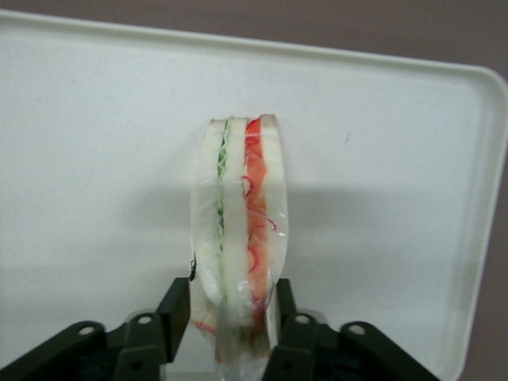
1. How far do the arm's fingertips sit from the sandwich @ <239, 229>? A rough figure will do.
about 35 millimetres
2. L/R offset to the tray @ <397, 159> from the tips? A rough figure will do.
right 118 millimetres
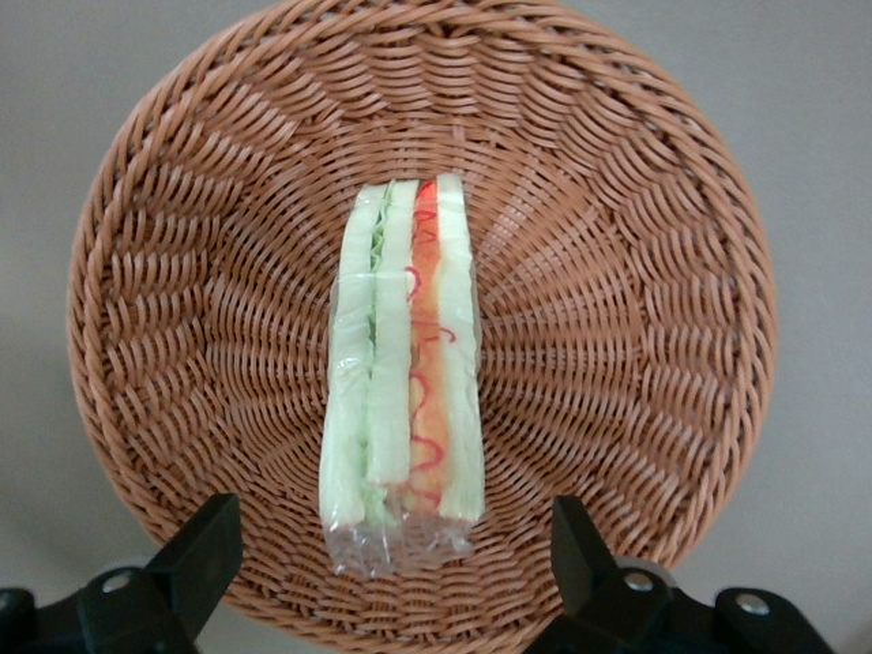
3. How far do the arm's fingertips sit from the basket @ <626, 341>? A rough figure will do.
about 145 millimetres
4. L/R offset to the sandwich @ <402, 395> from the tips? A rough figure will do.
right 1 millimetre
